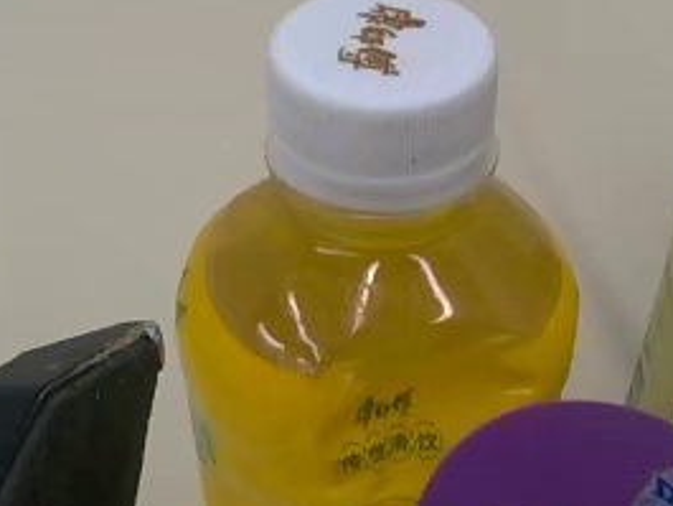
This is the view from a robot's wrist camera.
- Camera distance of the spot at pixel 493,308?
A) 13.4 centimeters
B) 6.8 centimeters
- A
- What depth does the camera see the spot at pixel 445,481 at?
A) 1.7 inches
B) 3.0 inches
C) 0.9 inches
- B
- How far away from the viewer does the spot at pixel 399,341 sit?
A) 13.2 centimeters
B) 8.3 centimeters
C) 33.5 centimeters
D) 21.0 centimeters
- A
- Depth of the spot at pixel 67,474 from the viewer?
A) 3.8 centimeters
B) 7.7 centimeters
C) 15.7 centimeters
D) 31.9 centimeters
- B
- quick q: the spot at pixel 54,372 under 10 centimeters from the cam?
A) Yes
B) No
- A
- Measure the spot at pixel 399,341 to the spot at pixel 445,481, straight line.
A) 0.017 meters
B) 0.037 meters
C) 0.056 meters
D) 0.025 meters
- C
